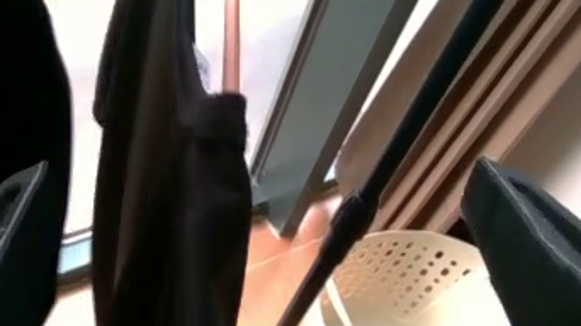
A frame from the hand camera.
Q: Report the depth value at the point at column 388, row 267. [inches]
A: 46.3
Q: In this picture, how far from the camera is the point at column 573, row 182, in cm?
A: 123.4
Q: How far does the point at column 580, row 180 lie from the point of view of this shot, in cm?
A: 122.2
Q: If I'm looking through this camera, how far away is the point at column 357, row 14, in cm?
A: 88.1
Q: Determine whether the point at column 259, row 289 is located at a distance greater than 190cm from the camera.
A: No
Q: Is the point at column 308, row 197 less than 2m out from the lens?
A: Yes
